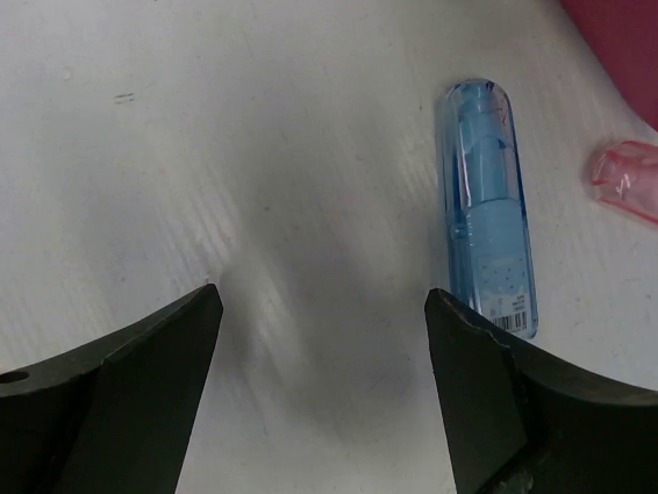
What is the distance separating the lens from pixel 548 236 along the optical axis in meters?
0.149

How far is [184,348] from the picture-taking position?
122 millimetres

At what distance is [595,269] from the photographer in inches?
5.90

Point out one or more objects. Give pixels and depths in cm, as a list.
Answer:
- desk (294,348): 16.0 cm

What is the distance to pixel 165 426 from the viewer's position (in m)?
0.109

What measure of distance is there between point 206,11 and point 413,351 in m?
0.130

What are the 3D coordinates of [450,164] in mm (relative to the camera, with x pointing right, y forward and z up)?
(38, 140, 25)

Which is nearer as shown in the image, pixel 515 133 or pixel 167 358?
pixel 167 358

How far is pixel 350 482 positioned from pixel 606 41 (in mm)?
168

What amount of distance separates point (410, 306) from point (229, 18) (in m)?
0.110

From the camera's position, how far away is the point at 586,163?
0.474ft

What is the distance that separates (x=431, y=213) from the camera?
14.9 cm

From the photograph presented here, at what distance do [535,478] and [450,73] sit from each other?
116 mm

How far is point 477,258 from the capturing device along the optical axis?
0.449 ft

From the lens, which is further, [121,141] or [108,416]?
[121,141]

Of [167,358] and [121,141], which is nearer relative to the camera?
[167,358]

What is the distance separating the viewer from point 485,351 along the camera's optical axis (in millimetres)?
94

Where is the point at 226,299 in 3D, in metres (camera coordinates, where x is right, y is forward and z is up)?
(-0.035, 0.158, -0.018)
